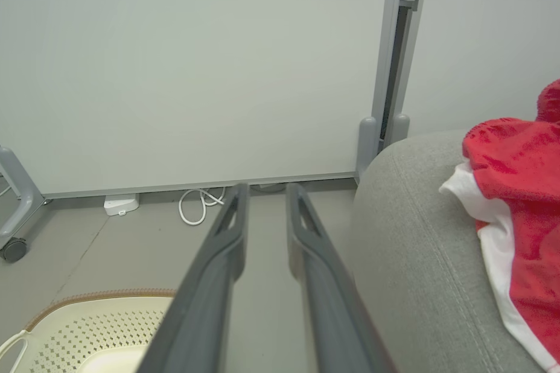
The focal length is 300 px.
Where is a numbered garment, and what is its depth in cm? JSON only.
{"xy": [554, 181], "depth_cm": 22.2}
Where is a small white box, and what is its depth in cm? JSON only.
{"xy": [120, 204], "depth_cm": 86.5}
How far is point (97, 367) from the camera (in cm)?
52.1
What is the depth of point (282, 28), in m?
0.593
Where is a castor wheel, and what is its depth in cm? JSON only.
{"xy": [13, 250], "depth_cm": 74.5}
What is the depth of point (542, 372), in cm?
17.9
